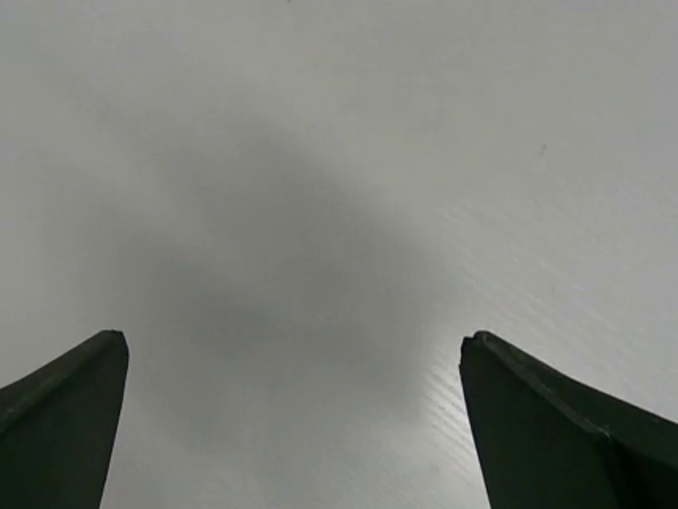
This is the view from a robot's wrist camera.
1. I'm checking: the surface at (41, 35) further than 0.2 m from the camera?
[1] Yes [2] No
[1]
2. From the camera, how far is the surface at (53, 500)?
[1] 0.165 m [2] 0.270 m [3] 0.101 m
[3]
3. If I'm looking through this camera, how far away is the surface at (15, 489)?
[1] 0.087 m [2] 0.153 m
[1]
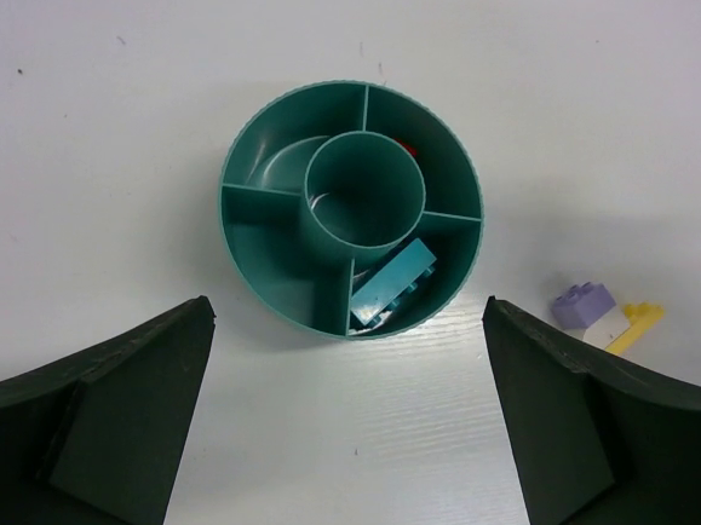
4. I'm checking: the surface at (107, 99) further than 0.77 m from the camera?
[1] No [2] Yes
[1]
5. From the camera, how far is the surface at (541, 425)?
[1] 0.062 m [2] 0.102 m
[2]
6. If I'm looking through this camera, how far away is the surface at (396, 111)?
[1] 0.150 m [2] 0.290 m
[2]
